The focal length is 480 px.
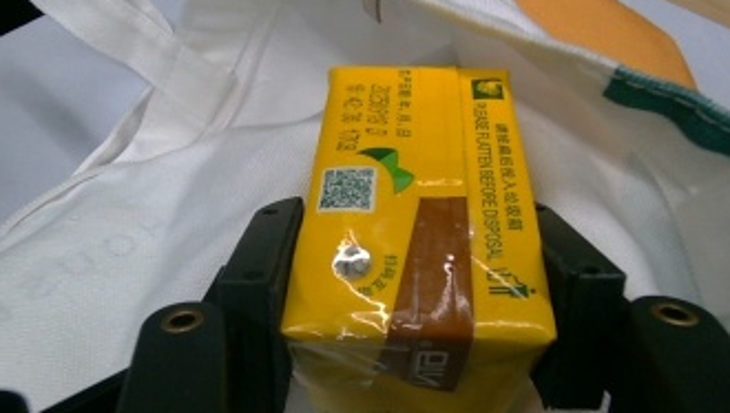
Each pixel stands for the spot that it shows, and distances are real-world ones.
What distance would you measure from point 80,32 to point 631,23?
7.89 inches

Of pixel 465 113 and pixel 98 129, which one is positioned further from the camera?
pixel 98 129

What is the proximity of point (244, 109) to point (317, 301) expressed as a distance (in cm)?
13.8

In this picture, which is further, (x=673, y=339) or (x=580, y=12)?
(x=580, y=12)

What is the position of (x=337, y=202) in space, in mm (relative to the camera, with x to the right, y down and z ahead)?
(-5, -1, 88)

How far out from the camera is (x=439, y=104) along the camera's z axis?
4.15 inches

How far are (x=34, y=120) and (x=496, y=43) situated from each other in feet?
0.784

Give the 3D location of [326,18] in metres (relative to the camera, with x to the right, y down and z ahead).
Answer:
(-0.014, -0.066, 0.167)

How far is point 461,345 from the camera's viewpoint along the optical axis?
0.073 meters

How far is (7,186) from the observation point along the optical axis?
0.724 ft

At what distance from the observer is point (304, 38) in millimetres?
178

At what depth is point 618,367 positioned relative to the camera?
0.071 m

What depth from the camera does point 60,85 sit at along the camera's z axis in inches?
10.00

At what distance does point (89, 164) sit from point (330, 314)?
16.6 centimetres

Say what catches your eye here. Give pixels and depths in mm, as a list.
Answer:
- yellow juice carton (419, 257): 80 mm

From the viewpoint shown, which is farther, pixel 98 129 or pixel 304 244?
pixel 98 129

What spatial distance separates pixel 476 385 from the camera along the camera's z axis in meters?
0.081

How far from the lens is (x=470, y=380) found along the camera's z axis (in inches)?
3.14
